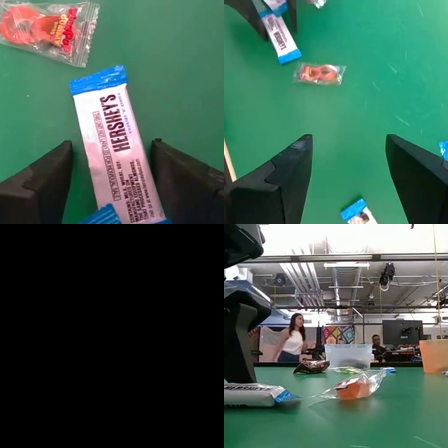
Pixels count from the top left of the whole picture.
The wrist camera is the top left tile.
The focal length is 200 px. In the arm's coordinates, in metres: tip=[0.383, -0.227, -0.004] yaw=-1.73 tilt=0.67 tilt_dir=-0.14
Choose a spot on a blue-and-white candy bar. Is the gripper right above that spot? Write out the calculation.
Blue-and-white candy bar: at (117, 146)
Going straight down, the gripper lands at: (112, 149)
Offset right in the image ≈ 0.001 m
Offset up in the image ≈ -0.001 m
Image right, in the arm's axes = (cos(yaw), sin(yaw)) = (cos(-1.73), sin(-1.73)) = (-0.159, -0.987)
Image up, in the arm's axes = (-sin(yaw), cos(yaw)) = (0.987, -0.159)
Move = offset right × image right + offset up × image up = 0.001 × (-0.159, -0.987) + (-0.001) × (0.987, -0.159) = (-0.001, -0.001) m
New position = tip + move = (0.383, -0.227) + (-0.001, -0.001) = (0.382, -0.228) m
Distance to move = √((-0.001)² + (-0.001)²) = 0.001 m
Lined up (within 0.02 m)? 0.001 < 0.02, so yes
